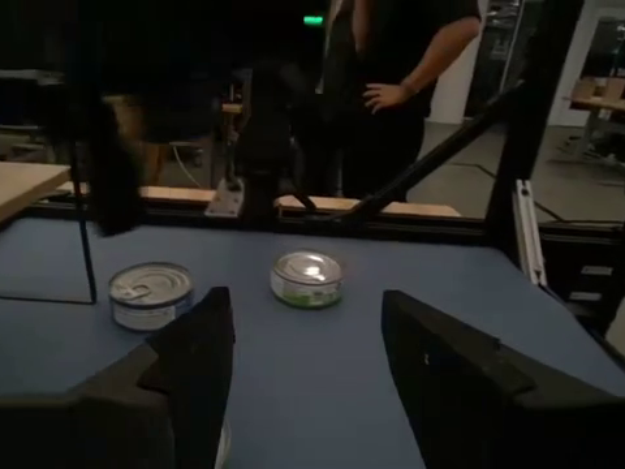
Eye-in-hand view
Give me the range from the camera to the point at x=557, y=124.
A: 951 centimeters
B: 1895 centimeters
C: 477 centimeters
D: 3779 centimeters
C

i need the depth for the point at x=408, y=172
A: 63 centimeters
B: 99 centimeters
A

Can you tell how far the point at x=357, y=317 is from the camera?
A: 45 centimeters
B: 21 centimeters
A

Depth estimate for the point at x=544, y=184, please.
A: 806 centimeters
B: 386 centimeters
B

